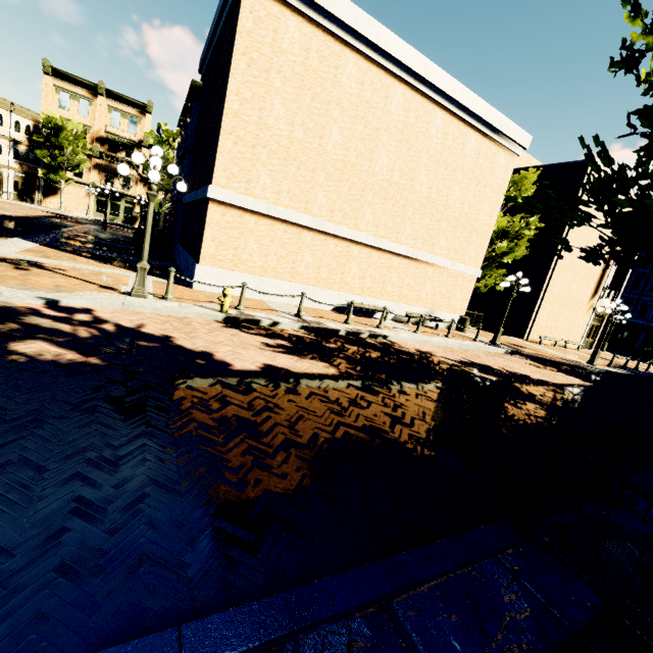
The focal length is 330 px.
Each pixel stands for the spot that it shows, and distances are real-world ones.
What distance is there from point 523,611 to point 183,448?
3238mm

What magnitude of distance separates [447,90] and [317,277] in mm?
9418

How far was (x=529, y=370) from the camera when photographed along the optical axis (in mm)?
12453

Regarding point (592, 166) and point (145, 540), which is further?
point (592, 166)

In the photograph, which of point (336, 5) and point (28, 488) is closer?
point (28, 488)

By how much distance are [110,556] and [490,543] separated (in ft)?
10.1

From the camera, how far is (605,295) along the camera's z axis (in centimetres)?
2586

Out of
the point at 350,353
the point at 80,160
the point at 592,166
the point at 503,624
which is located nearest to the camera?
the point at 503,624

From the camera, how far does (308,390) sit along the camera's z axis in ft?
18.7

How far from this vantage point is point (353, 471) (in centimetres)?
375

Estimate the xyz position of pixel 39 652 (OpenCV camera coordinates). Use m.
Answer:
(-1.47, 1.67, 1.67)

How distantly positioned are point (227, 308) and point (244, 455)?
6.01m

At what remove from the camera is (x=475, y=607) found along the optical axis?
233 cm

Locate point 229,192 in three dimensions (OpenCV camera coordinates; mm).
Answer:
(-3292, -4533, 11031)

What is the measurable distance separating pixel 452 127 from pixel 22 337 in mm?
16623

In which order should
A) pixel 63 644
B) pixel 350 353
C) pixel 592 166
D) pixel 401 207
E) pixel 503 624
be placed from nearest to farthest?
pixel 63 644 → pixel 503 624 → pixel 592 166 → pixel 350 353 → pixel 401 207

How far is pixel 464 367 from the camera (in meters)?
10.3

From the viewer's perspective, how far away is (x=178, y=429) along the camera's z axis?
12.3 feet

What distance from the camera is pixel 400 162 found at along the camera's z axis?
13.8 meters

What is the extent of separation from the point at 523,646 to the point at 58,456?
3.90 metres

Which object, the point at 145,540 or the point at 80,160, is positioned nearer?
the point at 145,540

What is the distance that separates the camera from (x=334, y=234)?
13297 mm

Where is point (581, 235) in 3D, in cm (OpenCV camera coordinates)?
(1691, -607, 2169)
